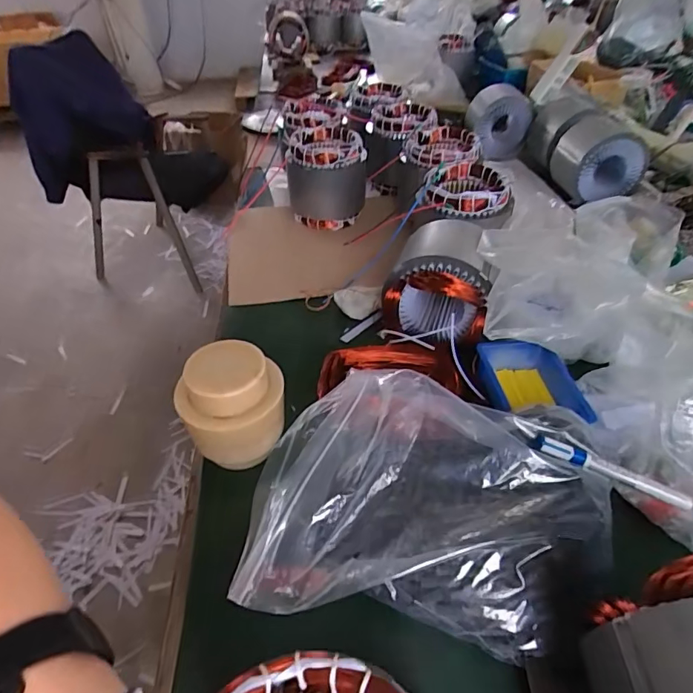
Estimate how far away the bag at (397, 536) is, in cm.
43.2
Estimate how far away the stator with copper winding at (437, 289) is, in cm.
66.5
